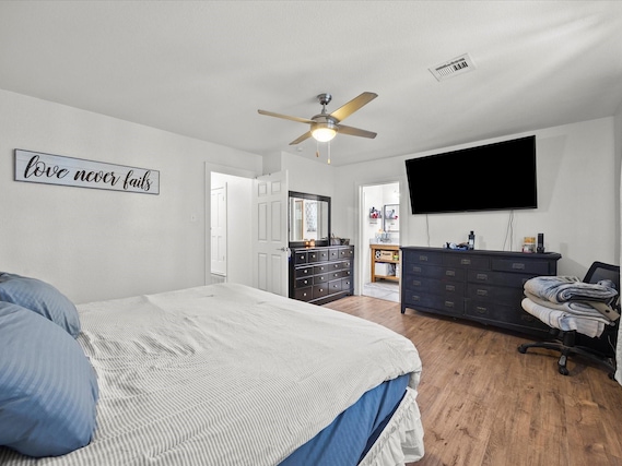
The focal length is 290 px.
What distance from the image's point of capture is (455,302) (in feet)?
12.8

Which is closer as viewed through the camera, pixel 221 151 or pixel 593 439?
pixel 593 439

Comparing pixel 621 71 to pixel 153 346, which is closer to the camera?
pixel 153 346

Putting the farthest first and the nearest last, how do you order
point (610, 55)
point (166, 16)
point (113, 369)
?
point (610, 55), point (166, 16), point (113, 369)

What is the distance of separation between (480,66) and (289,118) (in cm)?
148

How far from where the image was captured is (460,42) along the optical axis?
1.95m

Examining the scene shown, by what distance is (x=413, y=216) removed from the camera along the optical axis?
475 centimetres

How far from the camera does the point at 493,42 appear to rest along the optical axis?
1962 mm

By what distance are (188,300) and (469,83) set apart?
2888 mm

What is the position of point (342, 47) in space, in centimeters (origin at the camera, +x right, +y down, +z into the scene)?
(21, -125, 197)

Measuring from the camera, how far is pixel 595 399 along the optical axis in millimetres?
2230

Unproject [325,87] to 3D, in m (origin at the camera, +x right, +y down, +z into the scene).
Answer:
(0.11, -1.23, 2.49)

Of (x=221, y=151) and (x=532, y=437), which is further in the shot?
(x=221, y=151)

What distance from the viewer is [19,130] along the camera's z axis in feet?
8.40

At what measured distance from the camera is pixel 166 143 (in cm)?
357

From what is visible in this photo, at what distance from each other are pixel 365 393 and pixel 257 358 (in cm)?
49

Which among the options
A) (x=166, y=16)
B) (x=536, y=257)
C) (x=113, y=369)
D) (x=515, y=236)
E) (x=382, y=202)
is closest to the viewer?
(x=113, y=369)

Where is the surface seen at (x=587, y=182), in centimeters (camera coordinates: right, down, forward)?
(310, -57, 344)

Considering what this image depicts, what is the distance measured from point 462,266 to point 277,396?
349 centimetres

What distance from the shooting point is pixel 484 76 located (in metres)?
2.39

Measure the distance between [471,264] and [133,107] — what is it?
167 inches

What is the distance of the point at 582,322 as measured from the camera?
258 cm

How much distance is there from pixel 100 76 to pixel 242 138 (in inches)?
68.9
